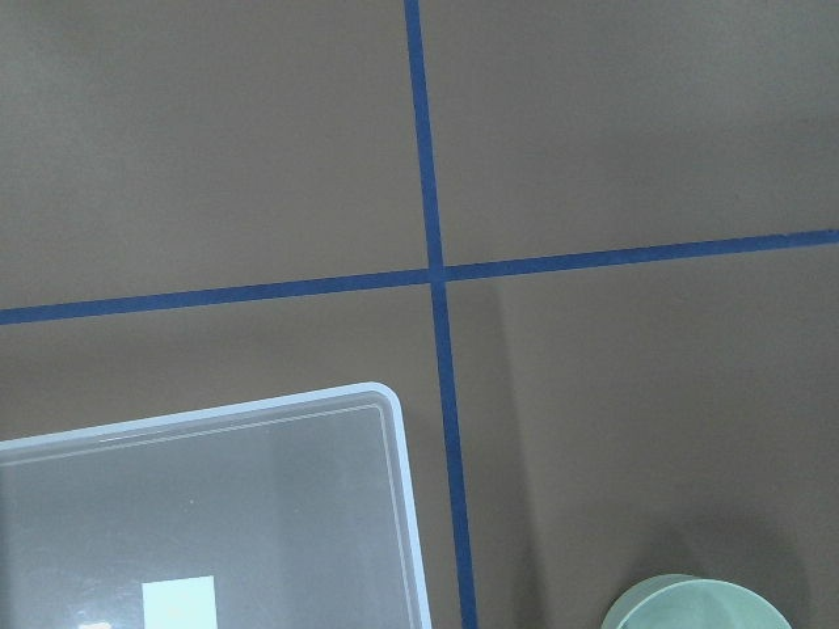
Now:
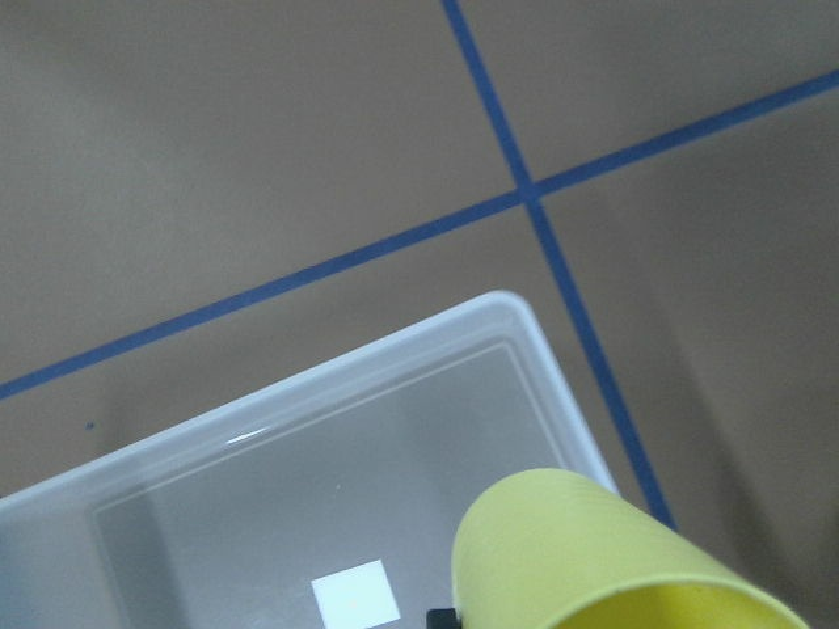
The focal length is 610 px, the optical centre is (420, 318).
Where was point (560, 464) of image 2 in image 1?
[395, 522]
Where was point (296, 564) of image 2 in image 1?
[133, 564]
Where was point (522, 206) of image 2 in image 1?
[428, 285]
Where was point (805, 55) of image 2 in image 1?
[691, 224]
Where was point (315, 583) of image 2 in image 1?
[145, 586]
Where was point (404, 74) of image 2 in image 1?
[353, 134]
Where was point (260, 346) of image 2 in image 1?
[150, 350]
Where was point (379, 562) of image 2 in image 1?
[211, 579]
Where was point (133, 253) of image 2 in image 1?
[45, 226]
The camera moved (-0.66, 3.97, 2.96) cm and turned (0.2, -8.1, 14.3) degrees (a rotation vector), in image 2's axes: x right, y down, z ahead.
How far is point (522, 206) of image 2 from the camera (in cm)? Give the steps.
Same point in image 1: (428, 285)
Lens distortion: small
Without the rotation = (428, 285) rotated by (-0.2, 8.1, -14.3) degrees = (506, 275)
Parallax in y = 275 - 206 = 69 px
Pixels from centre = 275 - 318 = -43 px
Depth = (focal length * move down - pixels from centre * move ahead) / parallax = (610 * 3.97 - (-43) * 2.96) / 69 = (2421.7 - (-127.28)) / 69 = 2548.98 / 69 = 36.9 cm
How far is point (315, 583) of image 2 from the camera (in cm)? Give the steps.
Same point in image 1: (145, 586)
Lens distortion: small
Without the rotation = (145, 586) rotated by (-0.2, 8.1, -14.3) degrees = (312, 624)
Parallax in y = 624 - 583 = 41 px
Pixels from centre = 624 - 318 = 306 px
Depth = (focal length * move down - pixels from centre * move ahead) / parallax = (610 * 3.97 - 306 * 2.96) / 41 = (2421.7 - 905.76) / 41 = 1515.94 / 41 = 37.0 cm
